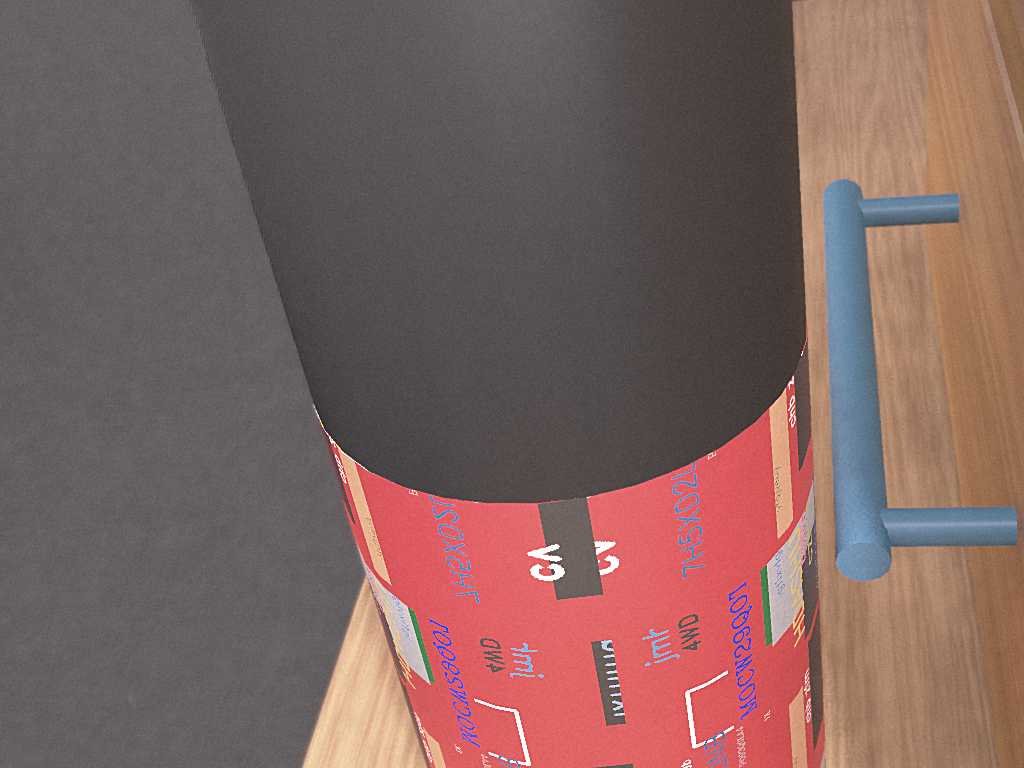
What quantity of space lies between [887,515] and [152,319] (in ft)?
6.600

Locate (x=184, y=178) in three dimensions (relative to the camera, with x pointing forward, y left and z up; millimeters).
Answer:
(2566, 596, 374)

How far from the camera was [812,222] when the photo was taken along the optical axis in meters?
0.555

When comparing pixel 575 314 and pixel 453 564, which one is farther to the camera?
pixel 453 564

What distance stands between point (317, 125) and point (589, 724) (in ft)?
0.390

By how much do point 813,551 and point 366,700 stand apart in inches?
6.82

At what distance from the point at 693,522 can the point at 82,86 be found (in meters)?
2.997

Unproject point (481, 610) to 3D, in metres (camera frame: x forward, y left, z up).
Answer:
(0.234, 0.005, -0.038)

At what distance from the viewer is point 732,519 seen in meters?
0.229

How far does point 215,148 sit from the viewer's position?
2.646 metres

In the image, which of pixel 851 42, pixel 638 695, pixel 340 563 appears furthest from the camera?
pixel 340 563

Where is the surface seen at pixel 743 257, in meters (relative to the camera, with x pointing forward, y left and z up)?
(0.205, -0.034, 0.018)

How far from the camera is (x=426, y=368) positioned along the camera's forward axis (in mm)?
204

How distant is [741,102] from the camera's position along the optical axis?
0.629 ft

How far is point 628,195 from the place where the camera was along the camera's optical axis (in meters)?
0.187

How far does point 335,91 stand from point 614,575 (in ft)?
0.298

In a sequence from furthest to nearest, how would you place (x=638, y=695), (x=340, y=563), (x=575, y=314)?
(x=340, y=563)
(x=638, y=695)
(x=575, y=314)

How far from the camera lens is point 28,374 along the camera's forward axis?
6.967ft

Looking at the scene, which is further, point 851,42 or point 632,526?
point 851,42

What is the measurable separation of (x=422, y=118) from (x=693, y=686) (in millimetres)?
118

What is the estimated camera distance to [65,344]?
7.135ft

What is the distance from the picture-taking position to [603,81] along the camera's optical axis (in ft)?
0.580

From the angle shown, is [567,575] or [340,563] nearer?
[567,575]
